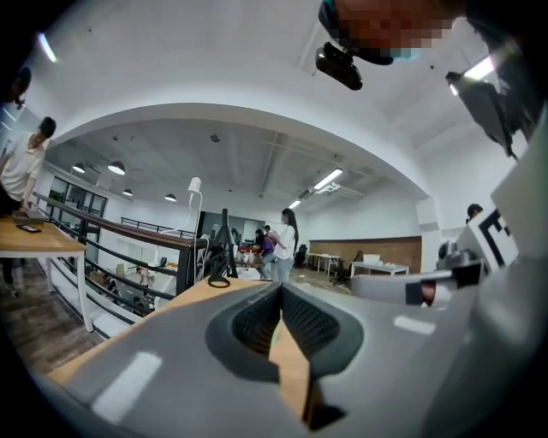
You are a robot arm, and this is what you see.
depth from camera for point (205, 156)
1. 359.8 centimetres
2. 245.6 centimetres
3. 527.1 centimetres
1.

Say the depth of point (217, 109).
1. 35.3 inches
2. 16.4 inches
1.

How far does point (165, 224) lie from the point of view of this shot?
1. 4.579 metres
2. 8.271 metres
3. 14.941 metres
1.

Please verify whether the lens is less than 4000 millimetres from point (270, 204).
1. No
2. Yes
1.

